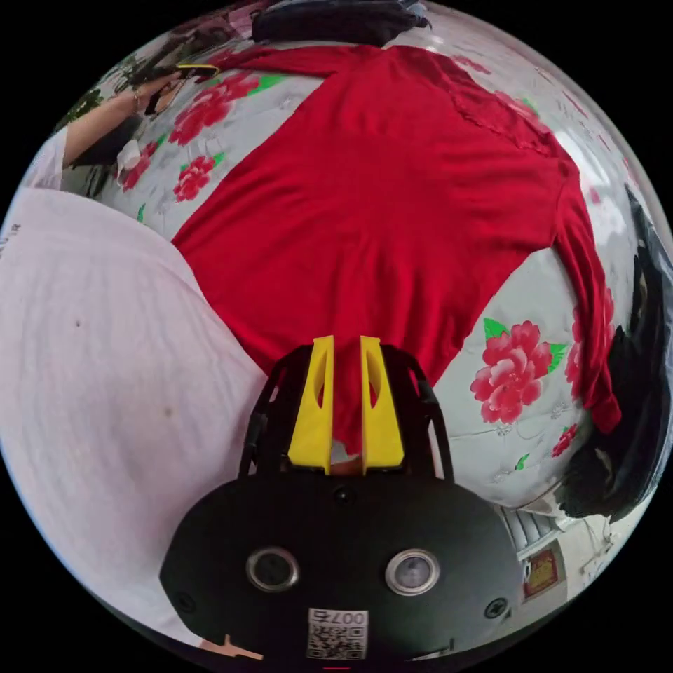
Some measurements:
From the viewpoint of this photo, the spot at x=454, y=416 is 20.4 centimetres away.
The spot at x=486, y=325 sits 18.0 centimetres from the camera.
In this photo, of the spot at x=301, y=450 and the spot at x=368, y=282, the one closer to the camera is the spot at x=301, y=450.
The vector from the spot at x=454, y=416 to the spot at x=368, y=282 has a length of 18.6 centimetres.
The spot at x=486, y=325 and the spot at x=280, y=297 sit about 22.6 centimetres from each other.
